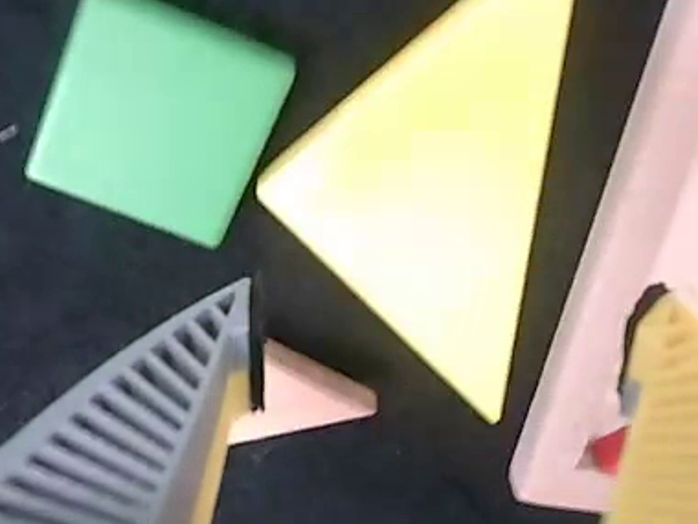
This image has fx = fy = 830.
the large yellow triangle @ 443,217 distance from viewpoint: 14.9 cm.
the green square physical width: 3.5 cm.
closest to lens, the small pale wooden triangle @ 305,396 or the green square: The green square.
